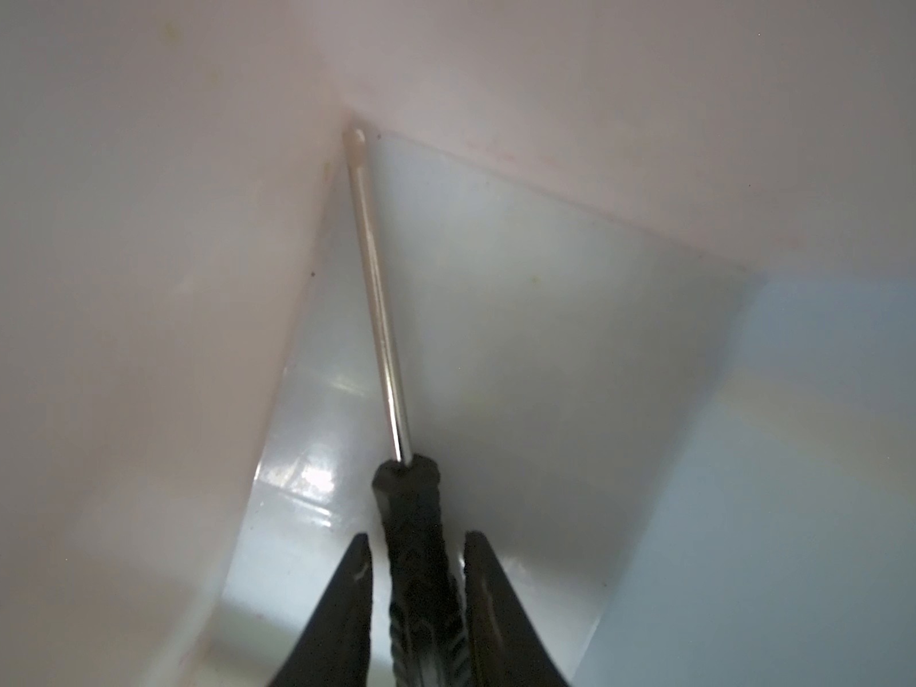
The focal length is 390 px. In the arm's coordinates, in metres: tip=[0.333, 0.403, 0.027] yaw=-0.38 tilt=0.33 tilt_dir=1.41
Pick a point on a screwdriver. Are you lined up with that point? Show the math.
Screwdriver: at (390, 387)
Spot straight below the gripper: (416, 553)
Offset right in the picture ≈ -0.006 m
Offset up in the picture ≈ 0.037 m
Picture right, in the arm's axes = (cos(yaw), sin(yaw)) = (cos(-0.38), sin(-0.38)) = (0.929, -0.371)
Picture up, in the arm's axes = (-sin(yaw), cos(yaw)) = (0.371, 0.929)
Move = offset right · picture right + offset up · picture up = -0.006 · (0.929, -0.371) + 0.037 · (0.371, 0.929) = (0.008, 0.037) m
Goal = tip + move = (0.333, 0.403) + (0.008, 0.037) = (0.341, 0.440) m
Length of the move = √(0.008² + 0.037²) = 0.038 m
Lined up (within 0.02 m)? 0.038 ≥ 0.02, so no
